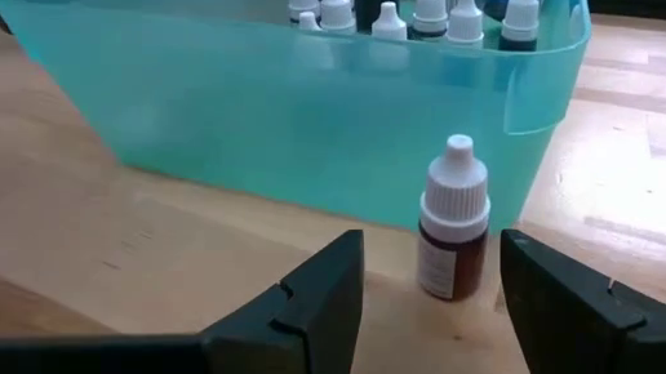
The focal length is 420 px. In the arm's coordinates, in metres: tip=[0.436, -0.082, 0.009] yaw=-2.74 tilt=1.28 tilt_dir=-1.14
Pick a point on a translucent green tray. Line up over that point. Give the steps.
Translucent green tray: at (236, 96)
Spot straight below the gripper: (437, 244)
Error right in the picture: about -0.060 m
Error up in the picture: about 0.044 m
Picture right, in the arm's axes = (cos(yaw), sin(yaw)) = (cos(-2.74), sin(-2.74)) = (-0.920, -0.391)
Picture up, in the arm's axes = (-sin(yaw), cos(yaw)) = (0.391, -0.920)
Move = error right * picture right + error up * picture up = -0.060 * (-0.920, -0.391) + 0.044 * (0.391, -0.920) = (0.072, -0.017) m
Goal = tip + move = (0.436, -0.082) + (0.072, -0.017) = (0.508, -0.099) m
Length of the move = sqrt(0.072^2 + (-0.017)^2) = 0.074 m
Lined up to begin with (within 0.02 m)? 0.074 >= 0.02, so no
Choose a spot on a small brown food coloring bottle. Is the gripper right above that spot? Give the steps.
Small brown food coloring bottle: at (453, 227)
Spot straight below the gripper: (437, 244)
Error right in the picture: about 0.004 m
Error up in the picture: about -0.003 m
Picture right, in the arm's axes = (cos(yaw), sin(yaw)) = (cos(-2.74), sin(-2.74)) = (-0.920, -0.391)
Picture up, in the arm's axes = (-sin(yaw), cos(yaw)) = (0.391, -0.920)
Move = error right * picture right + error up * picture up = 0.004 * (-0.920, -0.391) + (-0.003) * (0.391, -0.920) = (-0.005, 0.001) m
Goal = tip + move = (0.436, -0.082) + (-0.005, 0.001) = (0.431, -0.081) m
Length of the move = sqrt((-0.005)^2 + 0.001^2) = 0.005 m
Lined up (within 0.02 m)? 0.005 < 0.02, so yes
